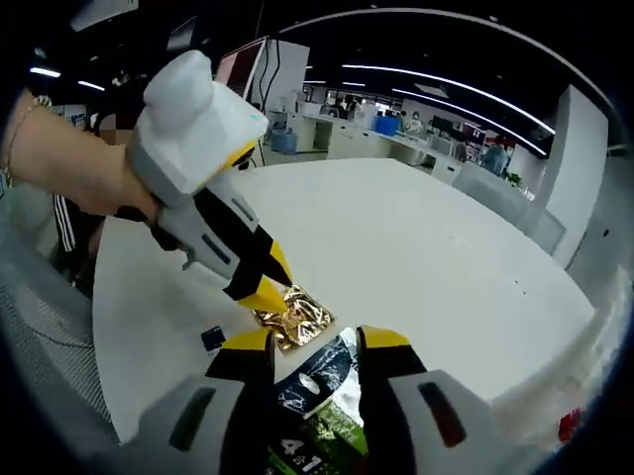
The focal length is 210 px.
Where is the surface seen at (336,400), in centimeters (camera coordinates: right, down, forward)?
(1.7, 13.0, 12.7)

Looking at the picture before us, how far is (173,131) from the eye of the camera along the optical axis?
0.07m

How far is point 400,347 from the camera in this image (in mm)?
78

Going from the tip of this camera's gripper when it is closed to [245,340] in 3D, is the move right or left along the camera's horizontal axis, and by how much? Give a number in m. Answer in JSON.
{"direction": "left", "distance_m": 0.045}

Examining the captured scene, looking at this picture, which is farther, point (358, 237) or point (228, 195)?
point (358, 237)

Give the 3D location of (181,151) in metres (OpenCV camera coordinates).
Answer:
(-0.066, -0.042, 0.082)

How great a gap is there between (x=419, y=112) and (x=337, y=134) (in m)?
3.55

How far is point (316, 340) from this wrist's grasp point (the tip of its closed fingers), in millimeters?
65

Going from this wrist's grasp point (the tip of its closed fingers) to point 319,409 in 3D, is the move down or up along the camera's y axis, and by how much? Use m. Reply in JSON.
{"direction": "down", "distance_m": 0.078}

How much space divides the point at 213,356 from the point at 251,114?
19.0 centimetres

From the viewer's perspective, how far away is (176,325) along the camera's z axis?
158 millimetres

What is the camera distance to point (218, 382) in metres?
0.06

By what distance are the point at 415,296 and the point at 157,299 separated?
310 mm

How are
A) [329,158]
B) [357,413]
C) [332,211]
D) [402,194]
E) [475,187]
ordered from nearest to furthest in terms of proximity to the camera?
[357,413]
[332,211]
[402,194]
[475,187]
[329,158]

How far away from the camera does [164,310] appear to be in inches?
6.56

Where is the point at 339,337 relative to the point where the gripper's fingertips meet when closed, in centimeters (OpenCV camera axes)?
(1.1, 4.0, 5.1)

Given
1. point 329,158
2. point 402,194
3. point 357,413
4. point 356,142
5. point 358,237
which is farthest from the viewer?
point 329,158

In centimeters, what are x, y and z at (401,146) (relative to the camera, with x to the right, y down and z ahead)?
(126.8, -131.7, 267.0)

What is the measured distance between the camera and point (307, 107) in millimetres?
3061

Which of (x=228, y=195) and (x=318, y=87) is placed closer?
(x=228, y=195)

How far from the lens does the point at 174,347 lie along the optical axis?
5.46 inches

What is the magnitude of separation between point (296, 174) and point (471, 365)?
53.9cm

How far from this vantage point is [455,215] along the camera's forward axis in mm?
496

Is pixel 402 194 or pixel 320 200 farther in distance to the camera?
pixel 402 194

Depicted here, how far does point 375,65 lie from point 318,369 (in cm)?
557.3

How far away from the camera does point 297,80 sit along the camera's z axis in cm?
345.2

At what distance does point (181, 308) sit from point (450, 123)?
219.31 inches
